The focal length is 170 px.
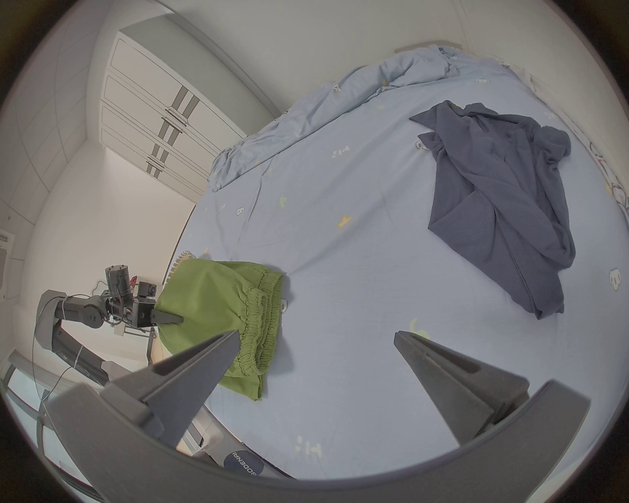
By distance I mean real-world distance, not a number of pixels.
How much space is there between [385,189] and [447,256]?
0.535 ft

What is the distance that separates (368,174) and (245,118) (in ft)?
4.466

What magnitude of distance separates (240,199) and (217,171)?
0.583m

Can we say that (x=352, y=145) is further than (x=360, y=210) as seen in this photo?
Yes

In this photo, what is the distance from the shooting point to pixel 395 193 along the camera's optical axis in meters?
0.274

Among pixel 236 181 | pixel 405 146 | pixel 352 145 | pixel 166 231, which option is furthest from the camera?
pixel 166 231

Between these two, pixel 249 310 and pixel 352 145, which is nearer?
pixel 249 310

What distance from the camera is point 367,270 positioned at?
250 mm

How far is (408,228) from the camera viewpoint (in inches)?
9.44

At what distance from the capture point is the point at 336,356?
0.220 meters

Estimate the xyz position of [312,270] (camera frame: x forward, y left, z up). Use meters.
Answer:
(0.305, 0.004, -0.034)

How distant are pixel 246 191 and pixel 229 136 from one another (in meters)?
0.916

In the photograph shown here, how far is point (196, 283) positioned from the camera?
0.952 feet

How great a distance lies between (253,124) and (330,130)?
1.080 m

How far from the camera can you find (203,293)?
0.927 ft

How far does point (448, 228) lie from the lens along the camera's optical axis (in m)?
0.198

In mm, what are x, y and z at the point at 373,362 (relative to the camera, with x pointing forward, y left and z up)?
(191, -77, -144)

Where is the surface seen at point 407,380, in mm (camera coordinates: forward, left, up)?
(159, -113, -156)

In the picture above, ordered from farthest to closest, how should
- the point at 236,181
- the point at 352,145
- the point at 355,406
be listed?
the point at 236,181 → the point at 352,145 → the point at 355,406

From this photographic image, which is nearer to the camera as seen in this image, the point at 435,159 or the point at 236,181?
the point at 435,159

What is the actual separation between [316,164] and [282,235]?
0.742 ft

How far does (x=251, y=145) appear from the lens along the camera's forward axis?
75.5 cm

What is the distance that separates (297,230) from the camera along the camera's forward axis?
37.0 centimetres
